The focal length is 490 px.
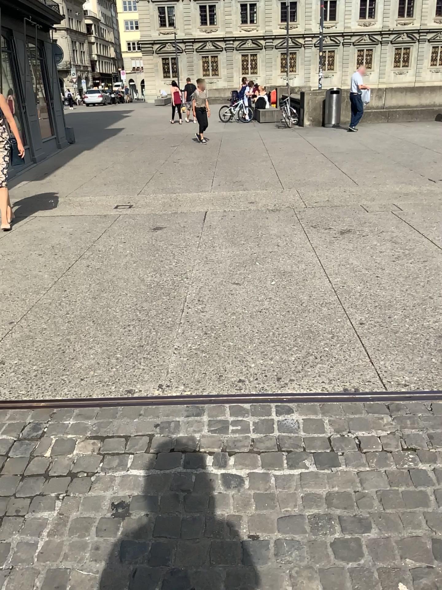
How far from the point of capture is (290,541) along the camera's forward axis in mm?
1679

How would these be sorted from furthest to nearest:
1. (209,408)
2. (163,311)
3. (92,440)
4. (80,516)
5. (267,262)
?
(267,262) > (163,311) > (209,408) > (92,440) > (80,516)

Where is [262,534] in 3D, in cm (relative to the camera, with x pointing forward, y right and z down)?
(171, 15, 86)

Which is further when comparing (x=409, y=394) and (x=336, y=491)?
(x=409, y=394)

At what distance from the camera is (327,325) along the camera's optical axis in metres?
3.23

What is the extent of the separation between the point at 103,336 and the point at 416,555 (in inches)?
86.1

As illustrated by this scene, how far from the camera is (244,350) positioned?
9.69 feet

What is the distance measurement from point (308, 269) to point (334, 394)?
192cm

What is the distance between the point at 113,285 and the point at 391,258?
249 cm

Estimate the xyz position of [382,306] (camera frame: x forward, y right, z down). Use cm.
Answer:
(349, 115, 13)

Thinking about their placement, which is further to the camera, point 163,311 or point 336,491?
point 163,311

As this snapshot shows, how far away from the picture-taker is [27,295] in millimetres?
3973

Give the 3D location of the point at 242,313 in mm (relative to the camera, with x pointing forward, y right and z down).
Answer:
(3469, 154, 176)

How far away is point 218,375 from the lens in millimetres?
2701

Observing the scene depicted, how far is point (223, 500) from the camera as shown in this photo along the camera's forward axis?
186cm

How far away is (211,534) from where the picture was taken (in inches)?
67.5

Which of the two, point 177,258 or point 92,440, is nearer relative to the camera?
point 92,440

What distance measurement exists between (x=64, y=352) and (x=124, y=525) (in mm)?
1458

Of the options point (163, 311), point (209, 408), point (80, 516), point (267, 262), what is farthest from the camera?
point (267, 262)

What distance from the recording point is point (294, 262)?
4.45m

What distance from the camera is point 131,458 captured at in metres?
2.08

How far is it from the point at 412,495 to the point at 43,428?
1616mm

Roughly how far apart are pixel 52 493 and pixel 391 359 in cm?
189
